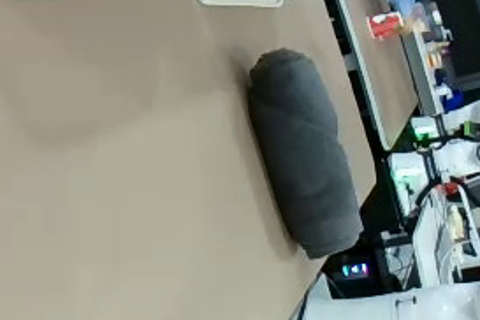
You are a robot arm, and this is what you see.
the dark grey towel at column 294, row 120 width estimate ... 7.6 centimeters.
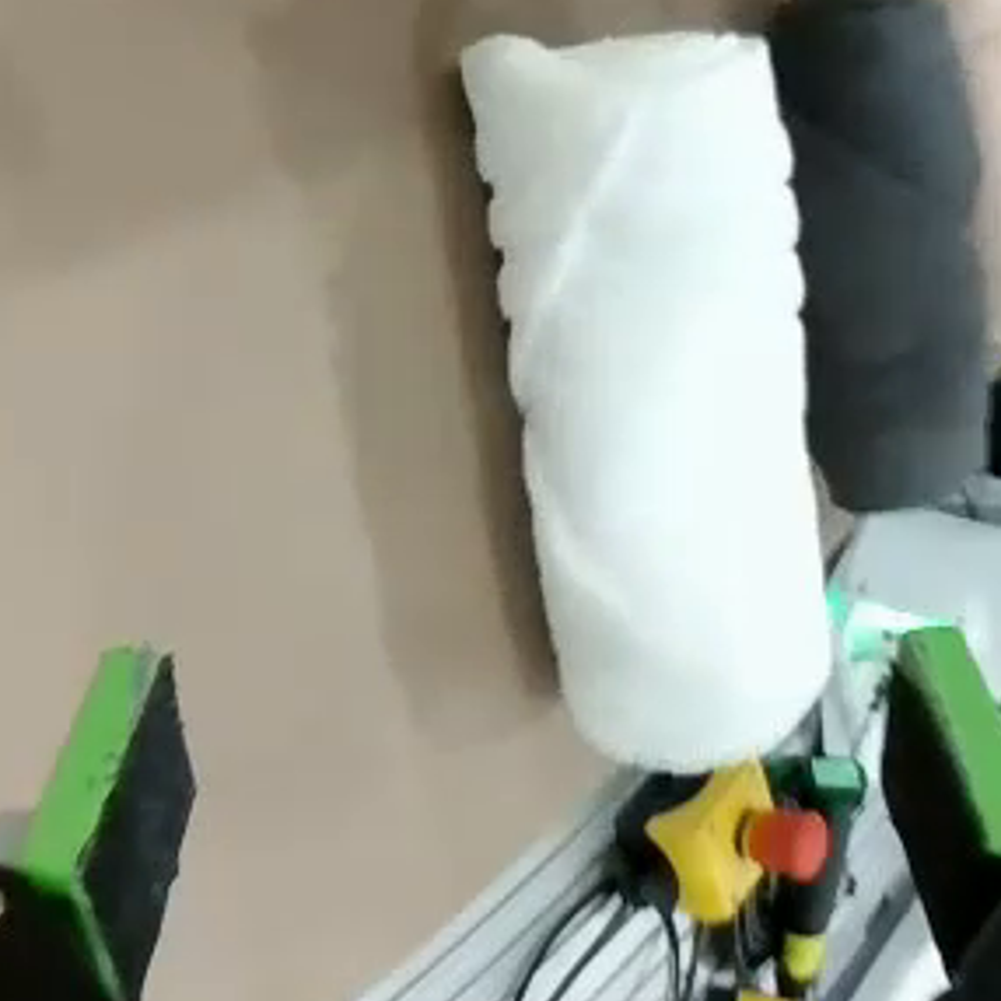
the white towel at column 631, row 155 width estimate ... 8.1 centimeters.
